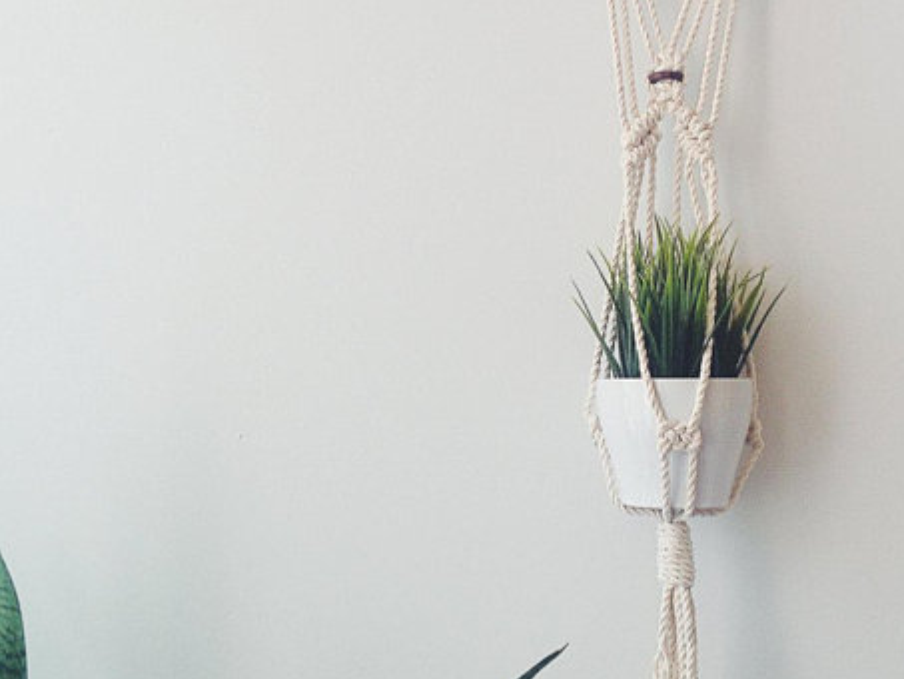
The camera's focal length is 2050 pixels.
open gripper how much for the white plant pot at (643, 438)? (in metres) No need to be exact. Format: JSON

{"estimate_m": 0.1}

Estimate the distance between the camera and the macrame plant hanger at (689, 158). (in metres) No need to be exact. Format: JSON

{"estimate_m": 1.6}

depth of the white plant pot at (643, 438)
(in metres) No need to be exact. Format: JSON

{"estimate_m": 1.5}

